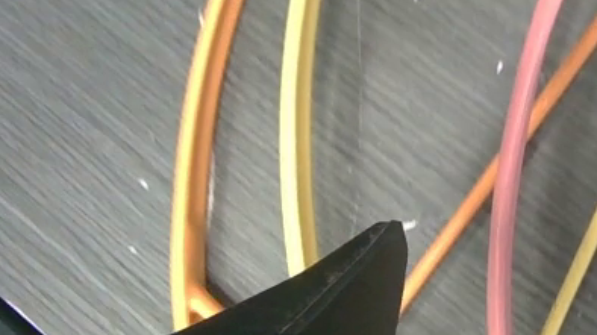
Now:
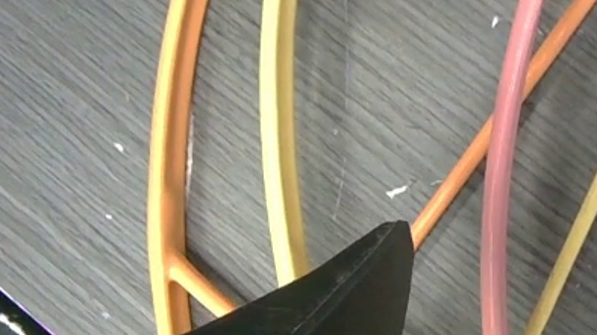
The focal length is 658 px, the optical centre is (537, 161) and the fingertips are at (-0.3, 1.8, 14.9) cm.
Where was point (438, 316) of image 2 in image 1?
out of view
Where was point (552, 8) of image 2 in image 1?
[554, 54]
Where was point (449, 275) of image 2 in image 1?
[456, 305]
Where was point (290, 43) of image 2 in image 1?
[308, 87]
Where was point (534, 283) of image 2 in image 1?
[537, 313]
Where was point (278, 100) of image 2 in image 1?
[296, 141]
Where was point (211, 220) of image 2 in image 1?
[230, 253]
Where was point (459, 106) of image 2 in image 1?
[467, 146]
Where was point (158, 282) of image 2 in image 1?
[179, 313]
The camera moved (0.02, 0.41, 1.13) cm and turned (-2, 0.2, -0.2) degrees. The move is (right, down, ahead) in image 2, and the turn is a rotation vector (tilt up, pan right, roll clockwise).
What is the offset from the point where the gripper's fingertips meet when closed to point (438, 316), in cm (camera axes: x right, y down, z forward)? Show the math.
In image 1: out of view, so can't triangulate
Estimated depth: about 19.6 cm
Right of the camera = (x - centre x) * depth / focal length = (438 - 537) * 19.6 / 658 = -2.9 cm
Down from the camera = (y - centre y) * depth / focal length = (316 - 161) * 19.6 / 658 = 4.6 cm
Offset = (right, down, depth) - fingertips = (-2.9, 4.6, 19.6) - (-0.3, 1.8, 14.9) = (-2.6, 2.8, 4.7) cm
If I closed now, would that point be between the fingertips? no
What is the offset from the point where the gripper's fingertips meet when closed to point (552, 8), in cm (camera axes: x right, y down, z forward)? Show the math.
In image 1: (554, 54)
Lens distortion: small
With the camera's turn undone = (554, 54) rotated by (2, -0.2, 0.2) degrees = (552, 30)
Disparity in y = 30 - 8 = 22 px
Pixels from centre = 30 - 161 = -131 px
Depth = (focal length * move down - pixels from centre * move ahead) / disparity = (658 * 0.41 - (-131) * 1.13) / 22 = (269.78 - (-148.03)) / 22 = 417.81 / 22 = 19.0 cm
Right of the camera = (x - centre x) * depth / focal length = (552 - 537) * 19.0 / 658 = 0.4 cm
Down from the camera = (y - centre y) * depth / focal length = (8 - 161) * 19.0 / 658 = -4.4 cm
Offset = (right, down, depth) - fingertips = (0.4, -4.4, 19.0) - (-0.3, 1.8, 14.9) = (0.7, -6.2, 4.1) cm
If I closed now, would that point be between the fingertips? no
